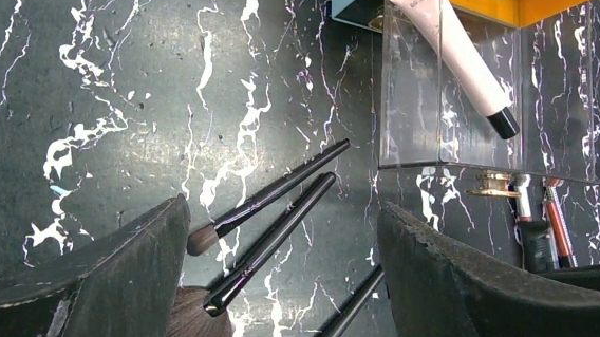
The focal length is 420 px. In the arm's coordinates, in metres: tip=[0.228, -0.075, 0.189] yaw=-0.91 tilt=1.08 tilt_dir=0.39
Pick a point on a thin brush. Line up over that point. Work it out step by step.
Thin brush: pixel (204, 237)
Where the gripper would land: (178, 211)
Error right in the image ≈ 0.018 m
Error up in the image ≈ -0.019 m
Image right, in the arm's axes = (cos(yaw), sin(yaw)) = (cos(-0.91), sin(-0.91)) = (0.614, -0.790)
Image up, in the arm's axes = (-sin(yaw), cos(yaw)) = (0.790, 0.614)
Move = error right × image right + error up × image up = 0.018 × (0.614, -0.790) + (-0.019) × (0.790, 0.614) = (-0.004, -0.026) m
New position = tip + move = (0.228, -0.075) + (-0.004, -0.026) = (0.224, -0.101) m
Distance to move = √((-0.004)² + (-0.026)²) = 0.026 m
Lined up before the move (within 0.02 m)? 0.026 ≥ 0.02, so no
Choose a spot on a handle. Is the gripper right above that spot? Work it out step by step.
Handle: pixel (265, 247)
Where the gripper would land: (178, 211)
Error right in the image ≈ 0.065 m
Error up in the image ≈ -0.027 m
Image right, in the arm's axes = (cos(yaw), sin(yaw)) = (cos(-0.91), sin(-0.91)) = (0.614, -0.790)
Image up, in the arm's axes = (-sin(yaw), cos(yaw)) = (0.790, 0.614)
Move = error right × image right + error up × image up = 0.065 × (0.614, -0.790) + (-0.027) × (0.790, 0.614) = (0.019, -0.068) m
New position = tip + move = (0.228, -0.075) + (0.019, -0.068) = (0.247, -0.143) m
Distance to move = √(0.019² + (-0.068)²) = 0.071 m
Lined up (within 0.02 m)? 0.071 ≥ 0.02, so no
